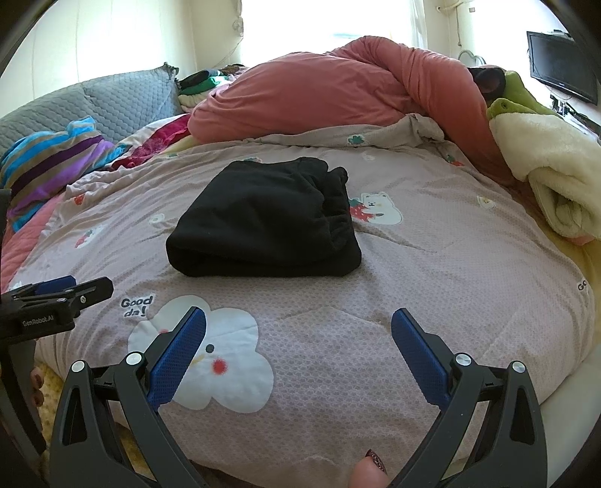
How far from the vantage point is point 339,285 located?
0.211 m

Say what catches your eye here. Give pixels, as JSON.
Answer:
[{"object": "cream blanket roll", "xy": [555, 176]}]

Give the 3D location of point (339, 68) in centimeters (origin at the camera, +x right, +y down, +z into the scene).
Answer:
(10.4, -45.9, 45.6)

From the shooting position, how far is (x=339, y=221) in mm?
235

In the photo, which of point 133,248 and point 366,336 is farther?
point 133,248

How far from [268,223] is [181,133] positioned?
3.301 ft

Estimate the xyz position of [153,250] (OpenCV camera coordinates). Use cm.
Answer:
(-21.1, 0.5, 28.8)

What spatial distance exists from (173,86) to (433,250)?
7.136 ft

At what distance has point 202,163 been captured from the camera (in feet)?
1.791

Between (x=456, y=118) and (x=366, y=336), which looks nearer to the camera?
(x=366, y=336)

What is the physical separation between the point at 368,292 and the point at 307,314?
0.058m

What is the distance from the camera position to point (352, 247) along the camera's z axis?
221mm

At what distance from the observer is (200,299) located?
0.690ft

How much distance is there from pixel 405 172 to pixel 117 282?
513mm

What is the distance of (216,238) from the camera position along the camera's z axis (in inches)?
8.34

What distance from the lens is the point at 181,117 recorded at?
38.99 inches

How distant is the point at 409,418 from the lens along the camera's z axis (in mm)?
113

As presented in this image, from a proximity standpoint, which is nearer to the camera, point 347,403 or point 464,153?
point 347,403
